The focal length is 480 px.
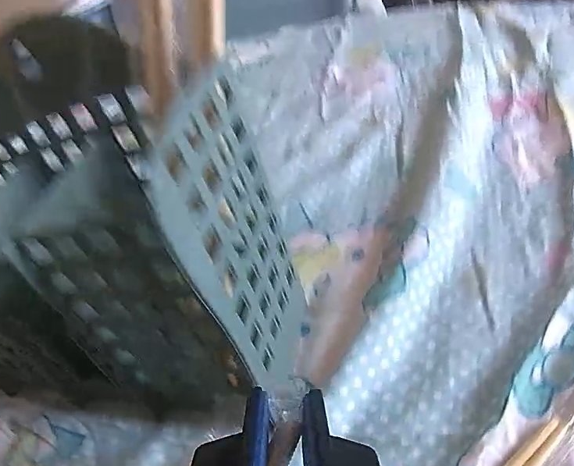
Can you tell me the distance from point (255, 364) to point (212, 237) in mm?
51

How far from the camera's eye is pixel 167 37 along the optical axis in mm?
149

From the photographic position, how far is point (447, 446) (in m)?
0.148

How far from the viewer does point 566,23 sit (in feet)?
1.260

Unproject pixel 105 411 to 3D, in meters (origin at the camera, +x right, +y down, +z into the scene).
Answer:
(-0.085, 0.081, 0.200)

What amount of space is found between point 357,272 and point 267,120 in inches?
7.23

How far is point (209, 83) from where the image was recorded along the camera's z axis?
14.0cm

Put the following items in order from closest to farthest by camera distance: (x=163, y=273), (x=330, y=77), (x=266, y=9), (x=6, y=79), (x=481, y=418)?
(x=163, y=273) < (x=481, y=418) < (x=6, y=79) < (x=330, y=77) < (x=266, y=9)

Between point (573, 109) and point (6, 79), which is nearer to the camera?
point (6, 79)

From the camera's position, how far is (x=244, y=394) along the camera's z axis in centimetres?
16.6

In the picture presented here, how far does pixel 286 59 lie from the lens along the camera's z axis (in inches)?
18.08

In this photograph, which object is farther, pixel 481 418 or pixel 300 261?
pixel 300 261

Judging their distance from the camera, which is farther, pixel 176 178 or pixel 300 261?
pixel 300 261

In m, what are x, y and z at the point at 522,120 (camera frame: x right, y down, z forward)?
(0.151, -0.076, 0.280)

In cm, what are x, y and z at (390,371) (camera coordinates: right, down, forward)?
(4.1, 5.3, 17.8)

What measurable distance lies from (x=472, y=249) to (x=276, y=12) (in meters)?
0.557

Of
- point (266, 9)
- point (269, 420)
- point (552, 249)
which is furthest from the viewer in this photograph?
point (266, 9)

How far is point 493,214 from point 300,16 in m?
0.540

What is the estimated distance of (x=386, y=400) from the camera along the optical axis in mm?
169

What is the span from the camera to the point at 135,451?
180 mm

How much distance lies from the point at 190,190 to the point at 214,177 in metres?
0.016

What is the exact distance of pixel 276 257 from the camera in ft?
0.615

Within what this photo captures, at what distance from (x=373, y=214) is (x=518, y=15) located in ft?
1.096
